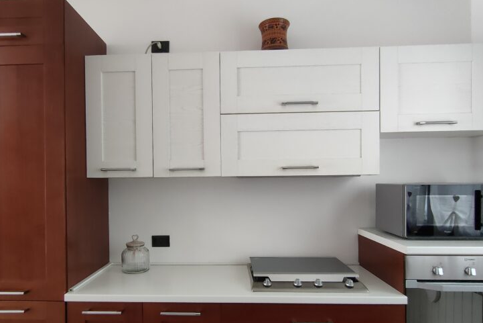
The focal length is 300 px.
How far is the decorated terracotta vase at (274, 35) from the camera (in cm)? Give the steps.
Opposite edges: (274, 17), (274, 49)
True size ≈ 18.9 cm
Size in the image = 49 - 17 = 32 px
Depth = focal length · true size / size in the image = 300 · 18.9 / 32 = 177.2 cm
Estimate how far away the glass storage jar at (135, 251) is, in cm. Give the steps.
Opposite edges: (135, 234), (135, 273)
True size ≈ 23.8 cm
Size in the image = 273 - 234 = 39 px
Depth = focal length · true size / size in the image = 300 · 23.8 / 39 = 183.1 cm
